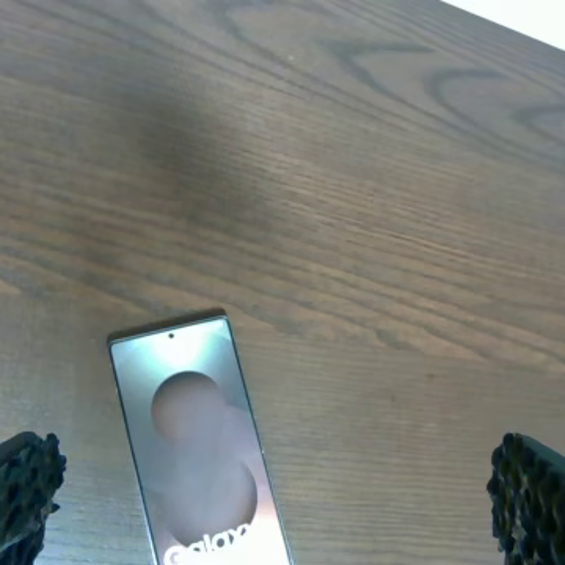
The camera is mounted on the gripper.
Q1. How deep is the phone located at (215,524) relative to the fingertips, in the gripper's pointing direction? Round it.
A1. around 14 cm

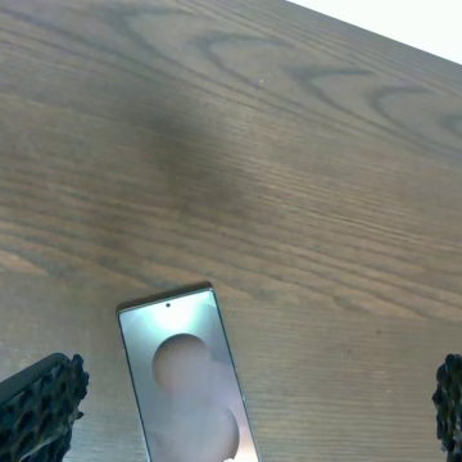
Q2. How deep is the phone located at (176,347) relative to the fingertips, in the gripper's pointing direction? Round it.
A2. around 17 cm

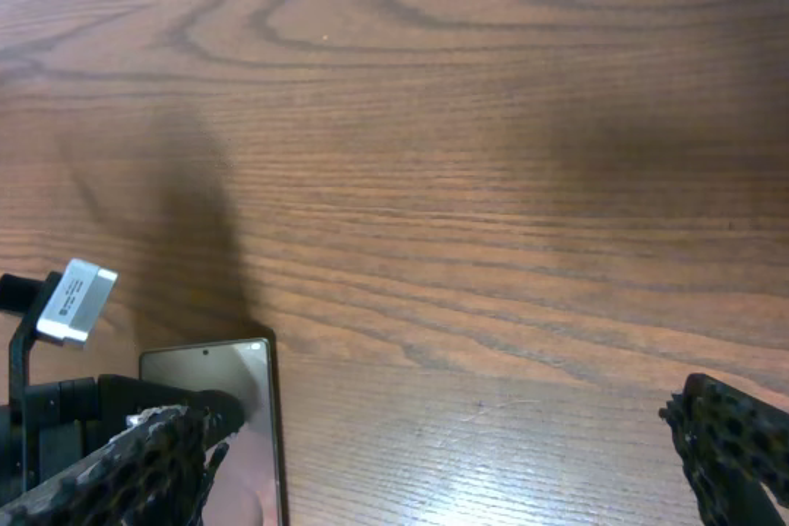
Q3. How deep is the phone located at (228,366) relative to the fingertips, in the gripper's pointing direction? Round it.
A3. around 18 cm

